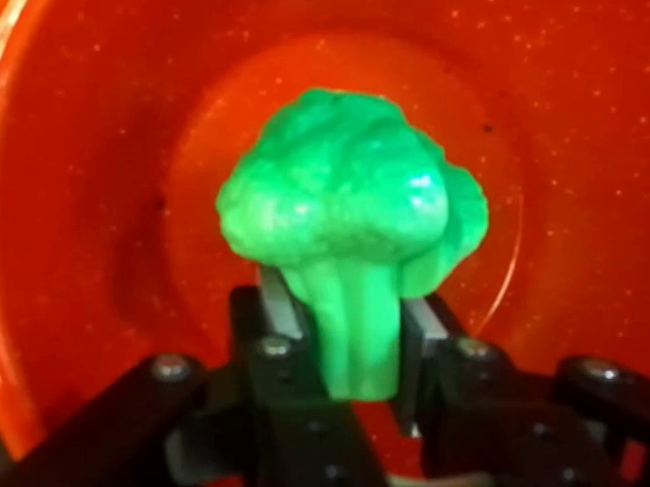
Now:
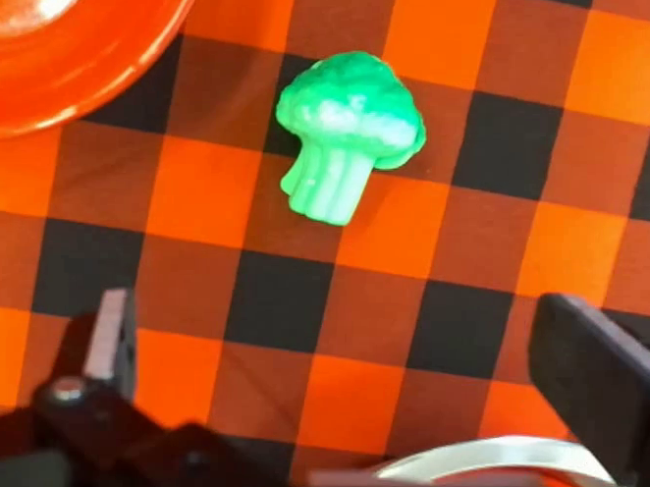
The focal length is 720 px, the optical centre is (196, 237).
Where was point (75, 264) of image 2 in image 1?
out of view
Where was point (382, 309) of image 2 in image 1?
out of view
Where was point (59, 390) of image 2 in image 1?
on the gripper
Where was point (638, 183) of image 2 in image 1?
out of view
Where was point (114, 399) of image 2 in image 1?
on the gripper
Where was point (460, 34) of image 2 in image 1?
out of view
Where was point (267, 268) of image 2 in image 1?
out of view
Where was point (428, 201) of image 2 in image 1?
out of view
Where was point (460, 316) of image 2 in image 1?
out of view
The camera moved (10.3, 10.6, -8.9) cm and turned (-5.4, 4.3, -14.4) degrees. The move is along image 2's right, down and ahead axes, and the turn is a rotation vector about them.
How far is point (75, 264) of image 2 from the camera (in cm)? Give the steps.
In image 1: out of view, so can't triangulate
Estimated depth ≈ 30.2 cm
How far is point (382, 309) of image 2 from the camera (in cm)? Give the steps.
In image 1: out of view, so can't triangulate
Estimated depth ≈ 31.4 cm
